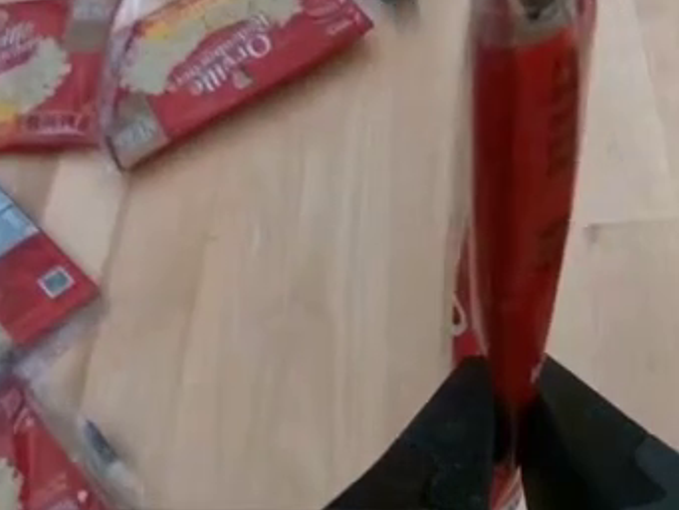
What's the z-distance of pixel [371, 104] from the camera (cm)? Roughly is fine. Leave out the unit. 36
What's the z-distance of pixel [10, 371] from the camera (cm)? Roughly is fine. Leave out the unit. 31
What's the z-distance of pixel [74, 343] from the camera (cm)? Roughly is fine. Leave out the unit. 32
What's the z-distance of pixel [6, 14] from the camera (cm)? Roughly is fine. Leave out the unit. 43
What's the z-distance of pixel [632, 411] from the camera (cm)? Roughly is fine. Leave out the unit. 25
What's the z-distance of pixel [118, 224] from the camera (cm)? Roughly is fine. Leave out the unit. 35
